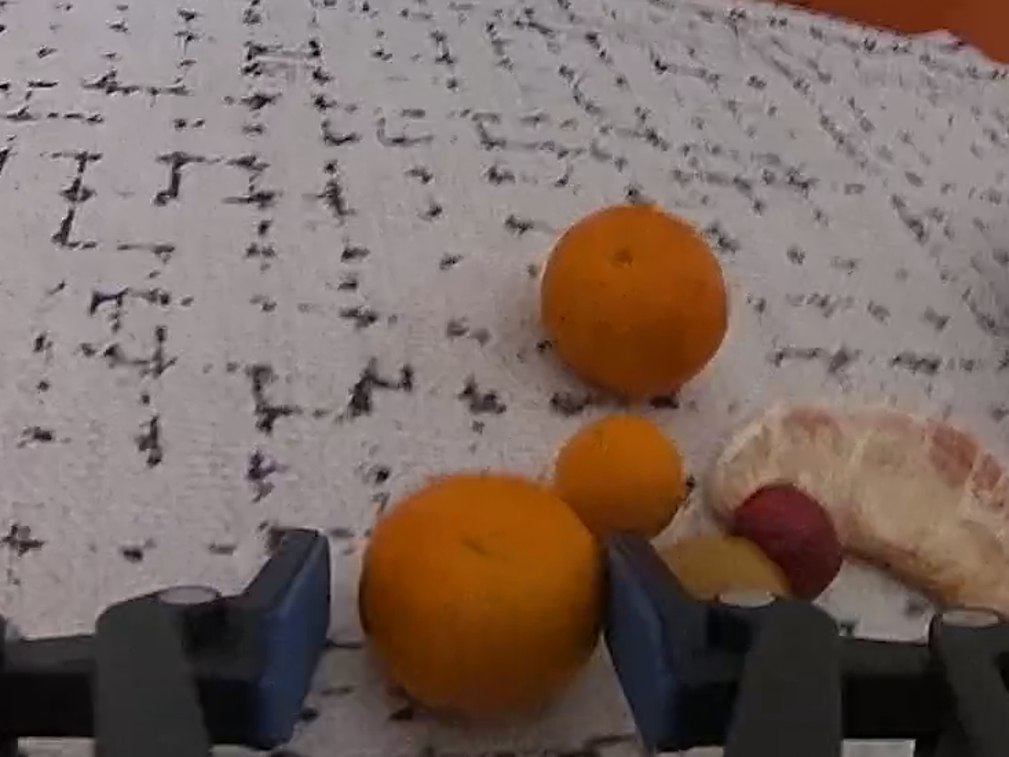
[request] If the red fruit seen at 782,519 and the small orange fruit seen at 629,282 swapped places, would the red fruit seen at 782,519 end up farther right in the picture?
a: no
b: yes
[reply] a: no
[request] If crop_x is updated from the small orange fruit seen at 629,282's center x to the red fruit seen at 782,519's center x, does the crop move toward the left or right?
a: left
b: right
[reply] b: right
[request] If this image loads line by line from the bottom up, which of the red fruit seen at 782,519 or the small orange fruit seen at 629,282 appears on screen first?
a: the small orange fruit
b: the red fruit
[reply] b: the red fruit
